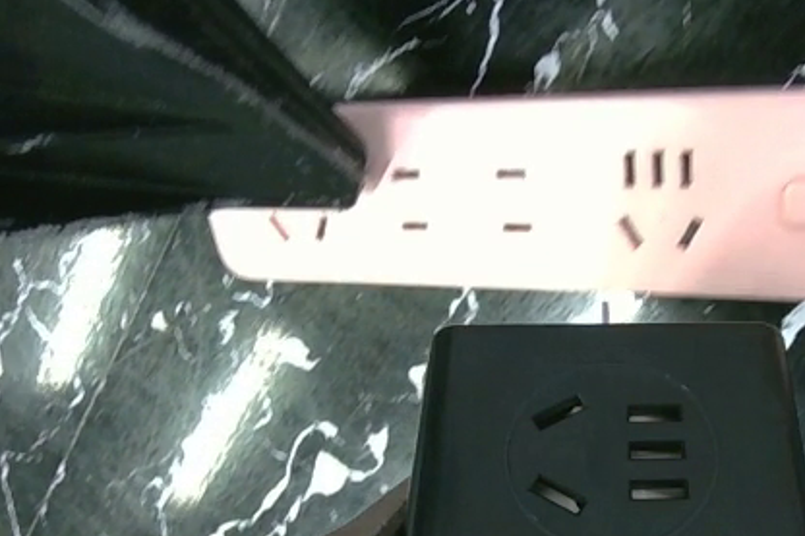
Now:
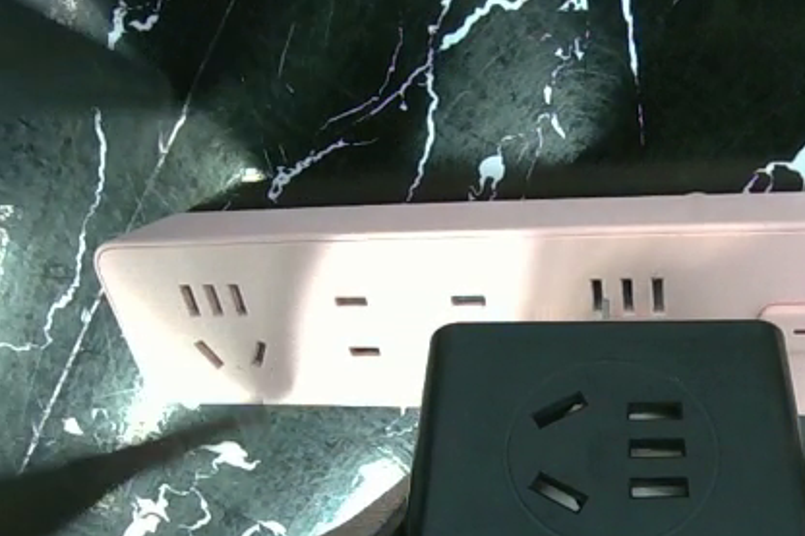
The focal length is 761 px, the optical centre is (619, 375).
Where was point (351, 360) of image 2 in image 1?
[403, 235]
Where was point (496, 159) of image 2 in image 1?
[552, 57]
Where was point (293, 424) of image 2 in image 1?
[351, 322]
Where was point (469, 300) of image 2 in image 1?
[512, 174]
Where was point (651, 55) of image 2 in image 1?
out of view
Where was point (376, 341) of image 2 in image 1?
[426, 216]
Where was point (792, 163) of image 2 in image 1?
out of view
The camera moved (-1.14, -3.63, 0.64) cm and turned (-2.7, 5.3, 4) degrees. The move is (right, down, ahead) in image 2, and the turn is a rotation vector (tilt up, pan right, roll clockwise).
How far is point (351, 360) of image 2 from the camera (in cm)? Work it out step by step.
Match in image 1: (403, 235)
Lens distortion: small
Corrected for the turn = (403, 235) rotated by (2.7, -5.3, -4) degrees = (311, 211)
Shift in y = 211 - 360 = -149 px
Pixels from centre = 211 - 375 = -164 px
Depth = (focal length * move down - pixels from centre * move ahead) / shift = (761 * (-3.63) - (-164) * 0.64) / (-149) = (-2762.43 - (-104.96)) / (-149) = -2657.47 / (-149) = 17.8 cm
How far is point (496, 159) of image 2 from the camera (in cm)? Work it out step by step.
Match in image 1: (552, 57)
Lens distortion: small
Corrected for the turn = (552, 57) rotated by (2.7, -5.3, -4) degrees = (454, 17)
Shift in y = 17 - 159 = -142 px
Pixels from centre = 17 - 375 = -358 px
Depth = (focal length * move down - pixels from centre * move ahead) / shift = (761 * (-3.63) - (-358) * 0.64) / (-142) = (-2762.43 - (-229.12)) / (-142) = -2533.31 / (-142) = 17.8 cm
